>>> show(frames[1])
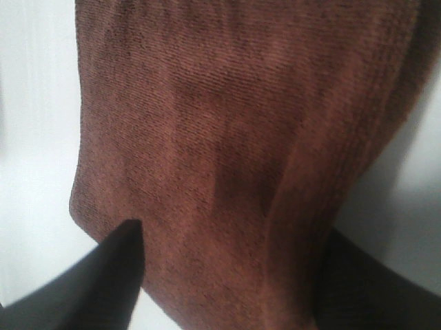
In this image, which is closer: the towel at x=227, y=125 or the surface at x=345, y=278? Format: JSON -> {"result": "surface at x=345, y=278"}
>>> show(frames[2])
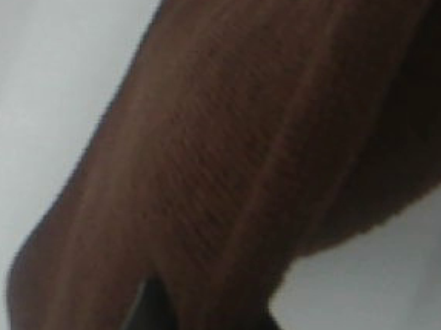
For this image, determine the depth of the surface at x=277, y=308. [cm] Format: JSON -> {"result_cm": 32.3}
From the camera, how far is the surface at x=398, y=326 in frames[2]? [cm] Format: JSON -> {"result_cm": 32.2}
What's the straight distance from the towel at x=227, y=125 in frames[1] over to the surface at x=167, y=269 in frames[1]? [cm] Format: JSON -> {"result_cm": 7.9}
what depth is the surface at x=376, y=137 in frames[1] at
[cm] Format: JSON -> {"result_cm": 8.8}
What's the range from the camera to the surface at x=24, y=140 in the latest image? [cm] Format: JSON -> {"result_cm": 31.8}
